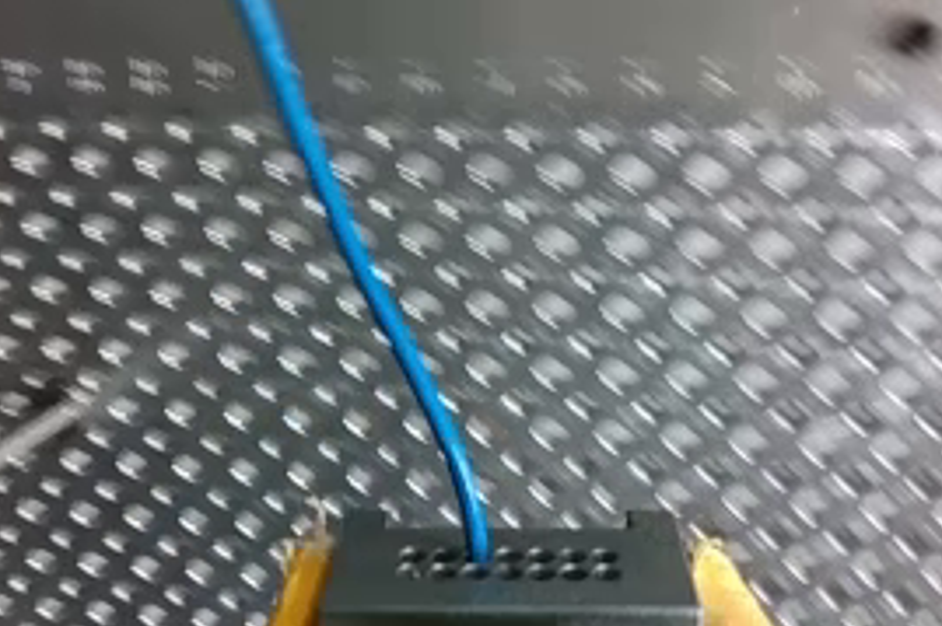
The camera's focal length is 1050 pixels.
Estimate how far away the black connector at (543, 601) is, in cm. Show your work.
True size: about 4.0 cm
Endpoints: (320, 601), (695, 601)
Apparent size = 695 - 320 = 375 px
Depth = focal length * true size / apparent size = 1050 * 4.0 / 375 = 11.2 cm
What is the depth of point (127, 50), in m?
0.301
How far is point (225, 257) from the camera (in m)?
0.320
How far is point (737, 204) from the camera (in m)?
0.288
